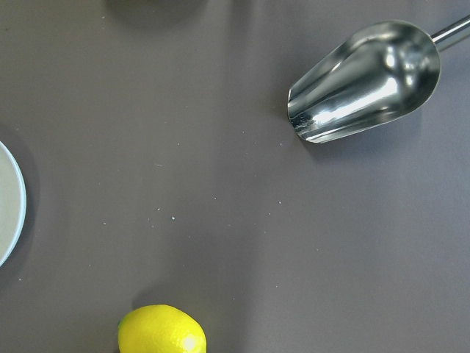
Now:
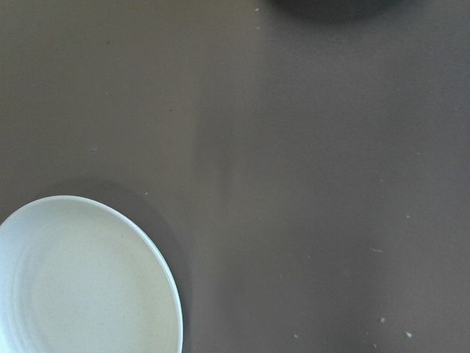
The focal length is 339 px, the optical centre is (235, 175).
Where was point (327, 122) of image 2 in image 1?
[139, 89]
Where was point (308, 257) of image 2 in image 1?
[120, 178]
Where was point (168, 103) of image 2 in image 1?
[38, 72]
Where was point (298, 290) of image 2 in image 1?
[111, 202]
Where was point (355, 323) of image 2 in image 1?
[146, 224]
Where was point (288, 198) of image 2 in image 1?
[110, 138]
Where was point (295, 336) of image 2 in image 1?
[106, 236]
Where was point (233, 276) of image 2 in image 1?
[68, 194]
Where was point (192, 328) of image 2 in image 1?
[34, 234]
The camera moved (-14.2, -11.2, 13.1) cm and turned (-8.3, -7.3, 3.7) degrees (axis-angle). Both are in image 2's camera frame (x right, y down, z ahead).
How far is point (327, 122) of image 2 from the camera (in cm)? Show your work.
Same point in image 1: (139, 89)
Lens distortion: small
Without the rotation = (139, 89) rotated by (8.3, 7.3, -3.7) degrees = (174, 43)
Parallax in x = 174 - 327 = -153 px
Pixels from centre = 174 - 235 = -61 px
Depth = (focal length · move right - pixels from centre · move ahead) / parallax = (339 · (-14.2) - (-61) · 13.1) / (-153) = (-4813.8 - (-799.1)) / (-153) = -4014.7 / (-153) = 26.2 cm
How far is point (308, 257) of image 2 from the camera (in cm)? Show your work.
Same point in image 1: (120, 178)
Lens distortion: small
Without the rotation = (120, 178) rotated by (8.3, 7.3, -3.7) degrees = (165, 135)
Parallax in x = 165 - 308 = -143 px
Pixels from centre = 165 - 235 = -70 px
Depth = (focal length · move right - pixels from centre · move ahead) / parallax = (339 · (-14.2) - (-70) · 13.1) / (-143) = (-4813.8 - (-917)) / (-143) = -3896.8 / (-143) = 27.3 cm
